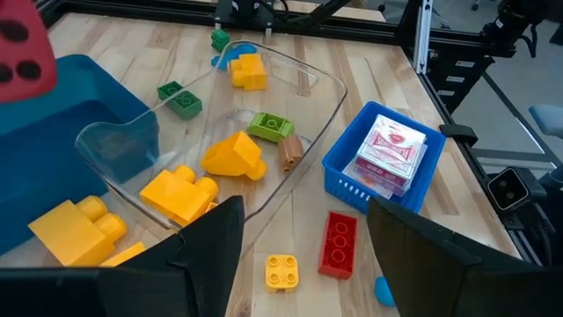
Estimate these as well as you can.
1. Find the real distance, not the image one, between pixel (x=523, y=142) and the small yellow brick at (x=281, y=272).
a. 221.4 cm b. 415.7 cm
a
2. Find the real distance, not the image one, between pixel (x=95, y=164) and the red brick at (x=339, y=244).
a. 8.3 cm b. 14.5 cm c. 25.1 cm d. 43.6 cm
c
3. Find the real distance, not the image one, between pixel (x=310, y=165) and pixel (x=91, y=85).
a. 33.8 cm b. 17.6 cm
a
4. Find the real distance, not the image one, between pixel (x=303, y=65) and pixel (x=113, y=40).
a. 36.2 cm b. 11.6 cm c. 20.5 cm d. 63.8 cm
a
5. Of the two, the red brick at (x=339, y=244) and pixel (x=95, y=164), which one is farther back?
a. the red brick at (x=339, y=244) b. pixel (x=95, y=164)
a
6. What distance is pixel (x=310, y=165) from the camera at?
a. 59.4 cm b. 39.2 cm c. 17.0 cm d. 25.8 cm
b
